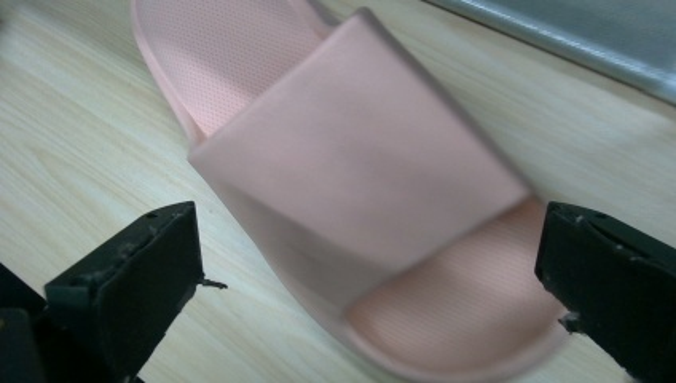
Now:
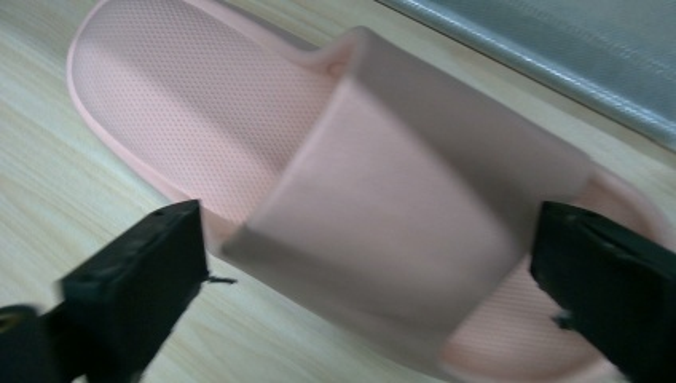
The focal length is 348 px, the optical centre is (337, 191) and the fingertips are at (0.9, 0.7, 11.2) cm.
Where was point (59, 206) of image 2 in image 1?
[93, 176]
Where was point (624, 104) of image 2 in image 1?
[609, 56]
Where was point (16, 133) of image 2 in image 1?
[60, 114]
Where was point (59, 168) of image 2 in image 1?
[96, 142]
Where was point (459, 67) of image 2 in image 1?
[458, 37]
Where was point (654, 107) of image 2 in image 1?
[640, 57]
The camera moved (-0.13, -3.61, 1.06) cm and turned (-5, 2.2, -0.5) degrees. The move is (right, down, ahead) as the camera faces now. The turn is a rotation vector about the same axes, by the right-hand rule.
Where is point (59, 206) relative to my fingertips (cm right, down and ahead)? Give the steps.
In image 1: (93, 176)
Lens distortion: small
Without the rotation = (93, 176) rotated by (5, -2.2, 0.5) degrees = (71, 142)
Shift in y = 142 − 206 = -64 px
Pixels from centre = 142 − 191 = -49 px
Depth = (focal length × move down − pixels from centre × move ahead) ÷ shift = (348 × (-3.61) − (-49) × 1.06) ÷ (-64) = (-1256.28 − (-51.94)) ÷ (-64) = -1204.34 ÷ (-64) = 18.8 cm
Right of the camera ≈ -15.2 cm
Down from the camera ≈ 0.9 cm
Offset = (right, down, depth) − fingertips = (-15.2, 0.9, 18.8) − (0.9, 0.7, 11.2) = (-16.1, 0.2, 7.6) cm
Is that point where the fingertips would close? no
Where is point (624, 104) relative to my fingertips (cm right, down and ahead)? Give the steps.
In image 1: (609, 56)
Lens distortion: small
Without the rotation = (609, 56) rotated by (5, -2.2, 0.5) degrees = (599, 27)
Shift in y = 27 − 104 = -77 px
Pixels from centre = 27 − 191 = -164 px
Depth = (focal length × move down − pixels from centre × move ahead) ÷ shift = (348 × (-3.61) − (-164) × 1.06) ÷ (-77) = (-1256.28 − (-173.84)) ÷ (-77) = -1082.44 ÷ (-77) = 14.1 cm
Right of the camera = (x − centre x) × depth ÷ focal length = (624 − 337) × 14.1 ÷ 348 = 11.6 cm
Down from the camera = (y − centre y) × depth ÷ focal length = (104 − 191) × 14.1 ÷ 348 = -3.5 cm
Offset = (right, down, depth) − fingertips = (11.6, -3.5, 14.1) − (0.9, 0.7, 11.2) = (10.7, -4.2, 2.9) cm
Is that point where the fingertips would close? no
